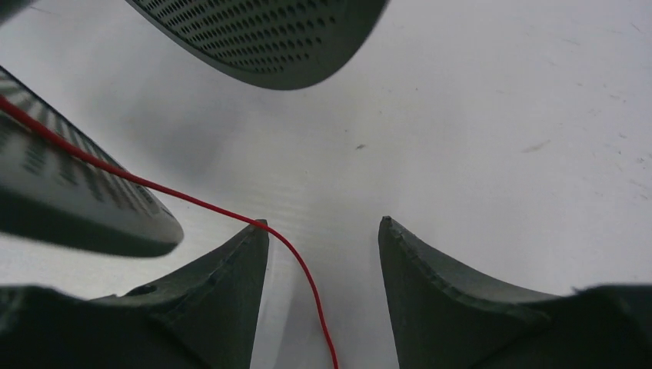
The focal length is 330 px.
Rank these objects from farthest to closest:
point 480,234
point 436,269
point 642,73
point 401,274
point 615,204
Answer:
point 642,73 > point 615,204 > point 480,234 > point 401,274 > point 436,269

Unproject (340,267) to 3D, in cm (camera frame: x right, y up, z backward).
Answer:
(0.8, -4.2, -16.9)

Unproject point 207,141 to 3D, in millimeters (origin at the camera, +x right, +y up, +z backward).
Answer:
(-67, 25, -190)

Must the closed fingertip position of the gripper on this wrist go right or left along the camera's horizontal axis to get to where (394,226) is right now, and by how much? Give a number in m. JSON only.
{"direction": "right", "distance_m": 0.029}

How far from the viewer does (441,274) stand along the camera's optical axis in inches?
3.29

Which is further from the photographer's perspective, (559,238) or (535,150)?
(535,150)

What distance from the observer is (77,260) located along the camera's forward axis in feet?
0.51

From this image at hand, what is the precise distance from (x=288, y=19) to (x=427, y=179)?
13.4 centimetres

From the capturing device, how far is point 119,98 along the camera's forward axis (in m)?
0.20

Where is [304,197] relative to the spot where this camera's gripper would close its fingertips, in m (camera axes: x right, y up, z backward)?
(-0.010, 0.011, -0.033)

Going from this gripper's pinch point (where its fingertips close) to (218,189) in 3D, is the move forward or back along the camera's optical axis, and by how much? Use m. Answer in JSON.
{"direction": "forward", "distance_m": 0.030}

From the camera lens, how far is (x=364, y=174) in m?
0.19

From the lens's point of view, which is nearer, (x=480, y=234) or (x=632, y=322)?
(x=632, y=322)

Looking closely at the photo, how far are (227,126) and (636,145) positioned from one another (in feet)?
0.91

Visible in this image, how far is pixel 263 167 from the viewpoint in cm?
18.7

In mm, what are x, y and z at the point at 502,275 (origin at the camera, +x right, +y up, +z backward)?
(97, -49, -178)

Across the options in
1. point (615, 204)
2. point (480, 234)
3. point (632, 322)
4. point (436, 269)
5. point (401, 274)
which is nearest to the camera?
point (632, 322)

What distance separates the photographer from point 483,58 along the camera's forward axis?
0.25 meters

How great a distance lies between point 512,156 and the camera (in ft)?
0.69

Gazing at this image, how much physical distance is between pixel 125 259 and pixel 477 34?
0.28 m

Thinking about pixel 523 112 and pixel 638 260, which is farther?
pixel 523 112

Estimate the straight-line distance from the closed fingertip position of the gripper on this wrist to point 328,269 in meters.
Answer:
0.03

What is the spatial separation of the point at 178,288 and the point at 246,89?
0.522 ft

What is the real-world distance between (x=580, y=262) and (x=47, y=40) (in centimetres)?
34.9

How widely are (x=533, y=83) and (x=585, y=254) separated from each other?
0.13 m

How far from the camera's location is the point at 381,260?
15.7 cm

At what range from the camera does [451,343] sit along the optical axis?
0.07 metres
